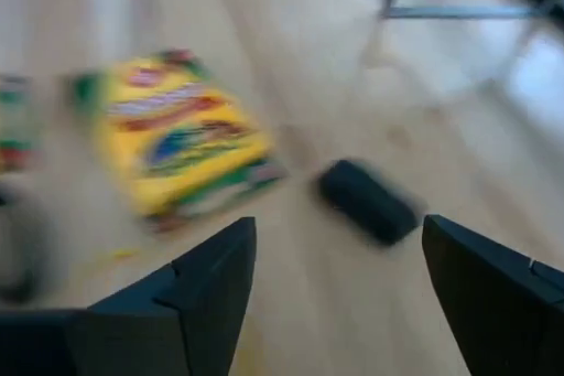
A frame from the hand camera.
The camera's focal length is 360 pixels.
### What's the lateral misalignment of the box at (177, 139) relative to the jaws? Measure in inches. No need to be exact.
3in to the left.

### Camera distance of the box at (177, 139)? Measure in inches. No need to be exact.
7in.

